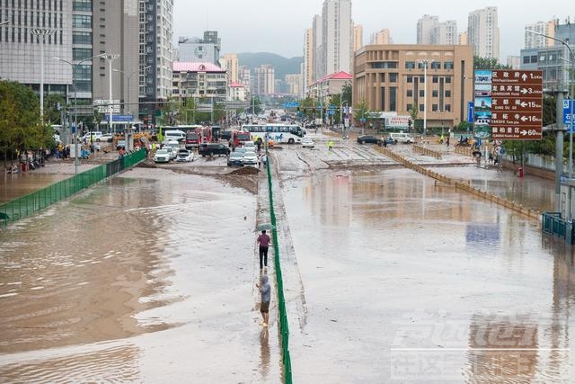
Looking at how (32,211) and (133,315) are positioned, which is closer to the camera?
(133,315)

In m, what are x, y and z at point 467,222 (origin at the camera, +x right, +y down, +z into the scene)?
(8.31, 1.41, 43.66)

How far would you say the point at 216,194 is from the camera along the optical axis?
5612 cm

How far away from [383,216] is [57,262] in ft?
61.3

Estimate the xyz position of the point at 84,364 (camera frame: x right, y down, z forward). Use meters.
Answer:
(-4.22, 3.58, 19.61)

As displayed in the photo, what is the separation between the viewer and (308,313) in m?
24.3

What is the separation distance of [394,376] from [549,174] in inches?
2117

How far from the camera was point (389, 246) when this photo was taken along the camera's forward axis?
118 ft

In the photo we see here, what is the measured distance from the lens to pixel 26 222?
42.3m

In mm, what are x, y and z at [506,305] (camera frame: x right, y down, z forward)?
(5853, 3029, 25312)

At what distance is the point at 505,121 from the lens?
44062mm

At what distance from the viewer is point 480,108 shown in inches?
2968

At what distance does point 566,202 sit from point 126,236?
58.4ft

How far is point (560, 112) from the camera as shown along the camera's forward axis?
1700 inches

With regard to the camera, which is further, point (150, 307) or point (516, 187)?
point (516, 187)

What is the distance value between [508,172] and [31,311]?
58729mm

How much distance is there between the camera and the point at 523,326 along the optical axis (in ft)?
75.0

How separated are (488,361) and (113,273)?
14217 millimetres

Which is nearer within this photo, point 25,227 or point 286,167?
point 25,227

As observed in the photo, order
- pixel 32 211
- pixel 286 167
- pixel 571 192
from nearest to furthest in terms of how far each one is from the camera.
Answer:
pixel 571 192 < pixel 32 211 < pixel 286 167

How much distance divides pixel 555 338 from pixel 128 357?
9.68 meters

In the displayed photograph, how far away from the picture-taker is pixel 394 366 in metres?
19.3

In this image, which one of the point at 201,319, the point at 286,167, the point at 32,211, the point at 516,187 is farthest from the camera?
the point at 286,167
